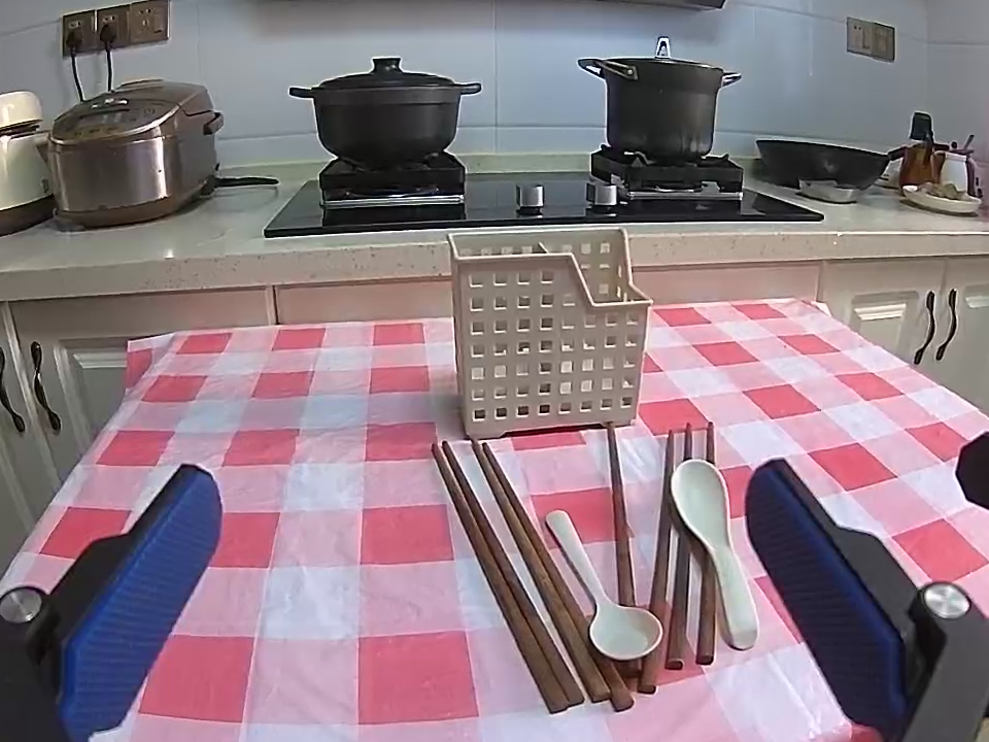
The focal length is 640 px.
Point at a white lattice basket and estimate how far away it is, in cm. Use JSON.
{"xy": [547, 308], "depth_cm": 46.0}
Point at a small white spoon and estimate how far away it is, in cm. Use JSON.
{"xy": [695, 485], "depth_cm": 38.4}
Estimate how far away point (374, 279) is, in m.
0.720
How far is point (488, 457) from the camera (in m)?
0.458
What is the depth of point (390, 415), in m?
0.526
